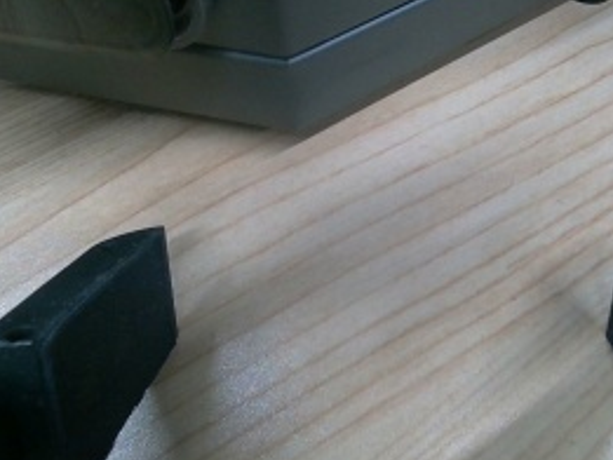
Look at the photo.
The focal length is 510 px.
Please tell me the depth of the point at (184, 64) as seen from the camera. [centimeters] Roughly 9.9cm.
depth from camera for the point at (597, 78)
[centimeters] 12.1cm or so.
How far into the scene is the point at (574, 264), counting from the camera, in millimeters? The point at (574, 264) sits about 98mm away.
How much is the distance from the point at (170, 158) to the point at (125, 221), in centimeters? Roughly 1.8cm in a straight line.
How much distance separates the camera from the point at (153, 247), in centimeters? Around 8.3cm.
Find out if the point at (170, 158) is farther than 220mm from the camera No
